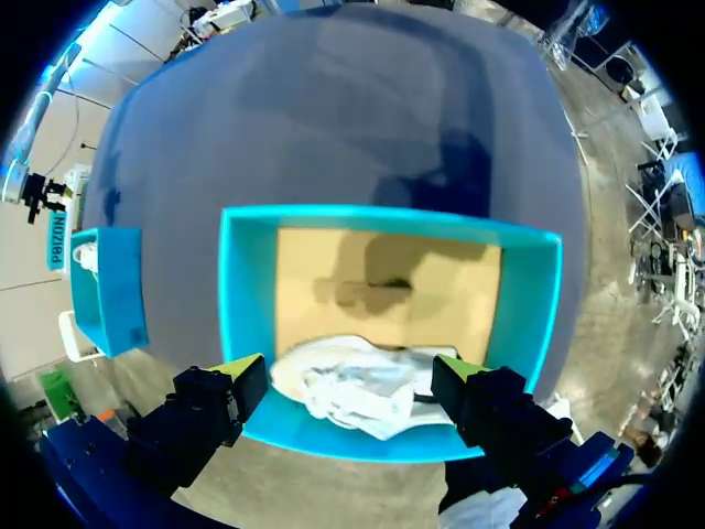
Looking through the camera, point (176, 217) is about 38.1 centimeters away.
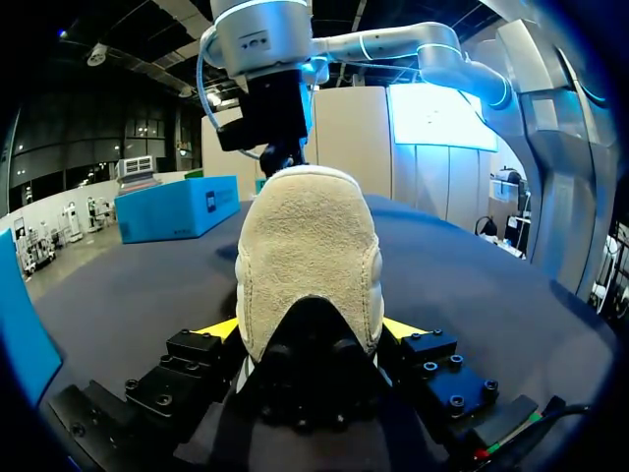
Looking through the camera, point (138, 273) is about 25.6 centimeters away.
